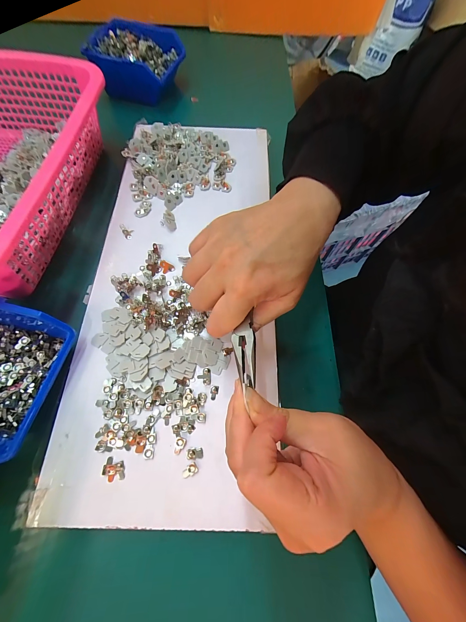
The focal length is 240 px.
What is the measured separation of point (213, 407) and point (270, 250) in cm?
15.3

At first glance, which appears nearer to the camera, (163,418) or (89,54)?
(163,418)

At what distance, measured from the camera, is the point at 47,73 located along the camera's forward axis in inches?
12.68

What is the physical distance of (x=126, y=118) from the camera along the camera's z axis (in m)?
0.472

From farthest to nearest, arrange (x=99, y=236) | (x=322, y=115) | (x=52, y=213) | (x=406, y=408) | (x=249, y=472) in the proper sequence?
(x=99, y=236), (x=52, y=213), (x=322, y=115), (x=406, y=408), (x=249, y=472)

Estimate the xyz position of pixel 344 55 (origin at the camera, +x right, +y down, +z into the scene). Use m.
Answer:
(0.596, -1.361, 1.277)

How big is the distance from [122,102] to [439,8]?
7.368ft

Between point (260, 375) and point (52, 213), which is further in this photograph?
point (52, 213)

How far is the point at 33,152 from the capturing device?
0.324m

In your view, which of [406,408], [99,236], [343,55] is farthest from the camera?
[343,55]

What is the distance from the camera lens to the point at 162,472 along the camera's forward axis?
0.206 meters

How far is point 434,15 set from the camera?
144.3cm

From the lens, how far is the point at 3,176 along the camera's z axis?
0.325 metres

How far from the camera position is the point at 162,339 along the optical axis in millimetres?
242

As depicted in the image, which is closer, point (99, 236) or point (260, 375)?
point (260, 375)

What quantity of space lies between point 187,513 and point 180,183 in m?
0.365

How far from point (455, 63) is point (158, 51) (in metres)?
0.454

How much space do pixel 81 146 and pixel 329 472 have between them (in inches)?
16.74

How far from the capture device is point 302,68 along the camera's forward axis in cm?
80.1

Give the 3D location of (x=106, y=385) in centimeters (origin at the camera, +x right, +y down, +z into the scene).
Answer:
(-12.1, 7.1, 22.9)

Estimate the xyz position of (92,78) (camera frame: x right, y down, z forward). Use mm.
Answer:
(-183, -304, 313)

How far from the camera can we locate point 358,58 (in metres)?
1.204

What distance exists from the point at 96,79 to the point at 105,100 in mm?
172
